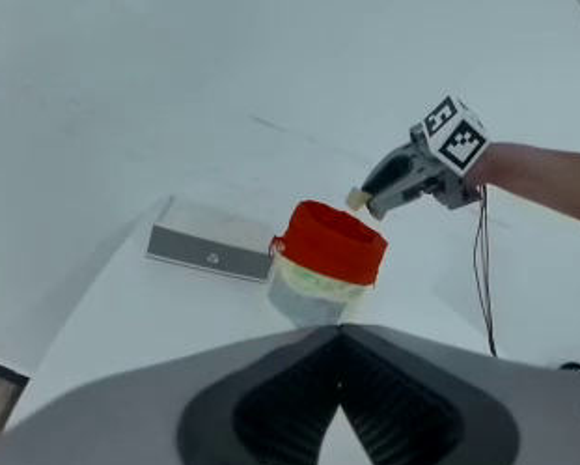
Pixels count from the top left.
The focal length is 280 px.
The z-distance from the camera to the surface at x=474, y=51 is 576 mm.
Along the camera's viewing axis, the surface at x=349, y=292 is 442 mm out.
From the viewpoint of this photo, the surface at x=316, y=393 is 98 mm away.
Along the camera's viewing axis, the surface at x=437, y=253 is 807 mm out.
